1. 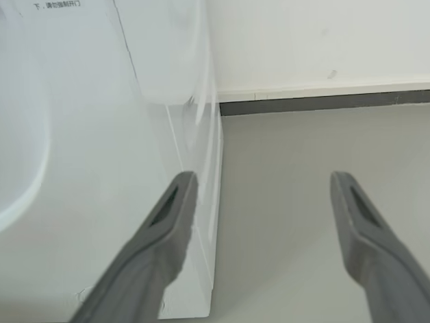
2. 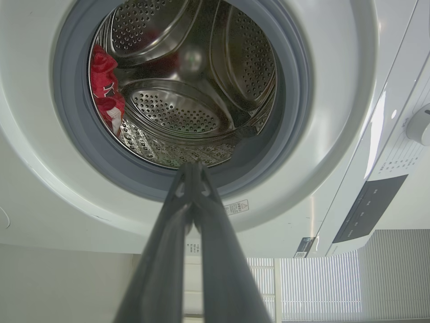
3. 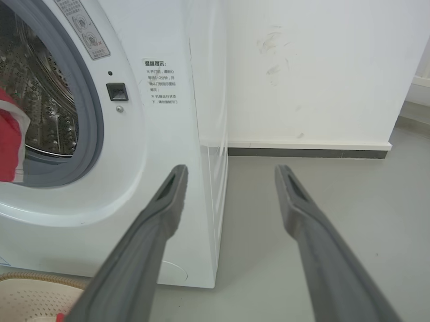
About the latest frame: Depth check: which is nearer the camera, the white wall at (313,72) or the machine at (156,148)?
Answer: The machine.
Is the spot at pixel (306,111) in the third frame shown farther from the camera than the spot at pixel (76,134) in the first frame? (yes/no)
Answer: Yes.
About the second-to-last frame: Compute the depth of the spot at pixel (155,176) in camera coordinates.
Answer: 0.410m.
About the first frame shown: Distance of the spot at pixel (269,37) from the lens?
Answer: 0.834m.
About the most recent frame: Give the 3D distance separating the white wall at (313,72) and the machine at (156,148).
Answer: 0.706m.
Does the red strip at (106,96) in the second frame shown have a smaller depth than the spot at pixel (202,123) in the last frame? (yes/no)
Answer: No.
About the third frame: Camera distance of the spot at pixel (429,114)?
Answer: 1.130m.
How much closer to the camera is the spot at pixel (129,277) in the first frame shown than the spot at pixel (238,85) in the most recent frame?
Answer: 0.758m.
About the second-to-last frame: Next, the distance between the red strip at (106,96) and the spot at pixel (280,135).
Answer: 0.324m.
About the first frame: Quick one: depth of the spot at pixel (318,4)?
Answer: 0.769m.
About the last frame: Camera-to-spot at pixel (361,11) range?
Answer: 0.646m.
